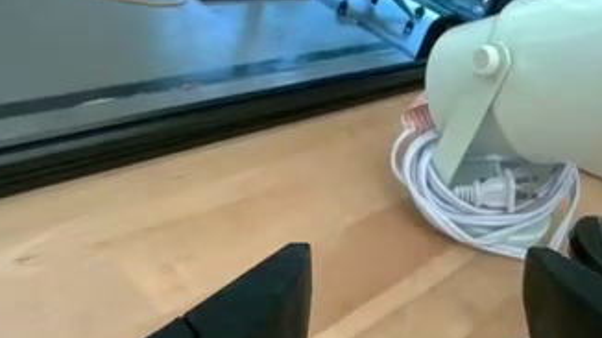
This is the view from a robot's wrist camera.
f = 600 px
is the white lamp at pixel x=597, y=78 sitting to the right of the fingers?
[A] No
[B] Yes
B

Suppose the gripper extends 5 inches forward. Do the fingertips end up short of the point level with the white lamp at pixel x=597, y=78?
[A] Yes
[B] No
A

